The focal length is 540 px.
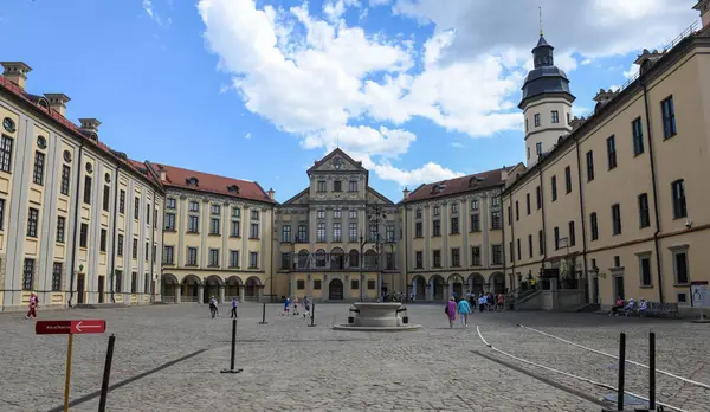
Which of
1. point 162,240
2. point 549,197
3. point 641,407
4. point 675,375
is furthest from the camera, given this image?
point 162,240

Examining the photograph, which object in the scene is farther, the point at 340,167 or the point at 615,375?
the point at 340,167

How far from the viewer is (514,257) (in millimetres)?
56094

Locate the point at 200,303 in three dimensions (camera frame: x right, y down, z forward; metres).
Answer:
(-17.58, 11.11, 61.28)

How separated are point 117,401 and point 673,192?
1046 inches

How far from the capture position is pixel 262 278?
69500mm

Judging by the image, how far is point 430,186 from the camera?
75.1 meters

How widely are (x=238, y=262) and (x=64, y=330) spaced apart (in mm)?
62717

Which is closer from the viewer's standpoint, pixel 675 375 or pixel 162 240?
pixel 675 375

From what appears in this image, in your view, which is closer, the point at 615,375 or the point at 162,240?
the point at 615,375

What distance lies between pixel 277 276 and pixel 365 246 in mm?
12202

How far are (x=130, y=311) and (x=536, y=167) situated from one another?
3447 cm

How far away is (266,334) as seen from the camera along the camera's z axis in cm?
2030

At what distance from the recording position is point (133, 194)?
49.9 m

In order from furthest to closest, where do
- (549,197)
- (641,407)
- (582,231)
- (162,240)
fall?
(162,240) > (549,197) > (582,231) > (641,407)

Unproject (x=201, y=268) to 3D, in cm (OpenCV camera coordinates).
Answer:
(-1829, 741, 6425)

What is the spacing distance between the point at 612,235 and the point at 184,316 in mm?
26727

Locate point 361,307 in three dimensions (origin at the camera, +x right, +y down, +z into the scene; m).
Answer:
(0.27, 4.20, 22.33)

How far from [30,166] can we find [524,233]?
41193 mm

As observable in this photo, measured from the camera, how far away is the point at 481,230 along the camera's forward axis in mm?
63812

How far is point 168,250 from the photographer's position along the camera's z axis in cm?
6228

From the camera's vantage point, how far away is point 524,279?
5150 cm

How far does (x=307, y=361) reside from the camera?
12.6 meters
